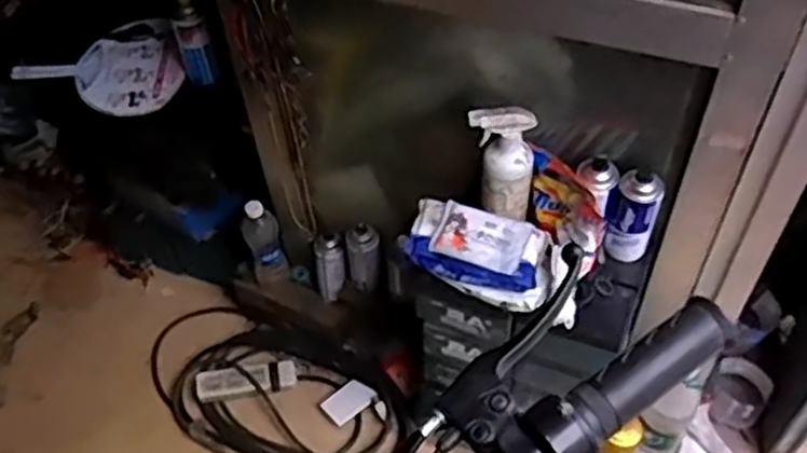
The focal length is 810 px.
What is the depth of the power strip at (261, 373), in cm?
160.8
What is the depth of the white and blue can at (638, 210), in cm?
113.4
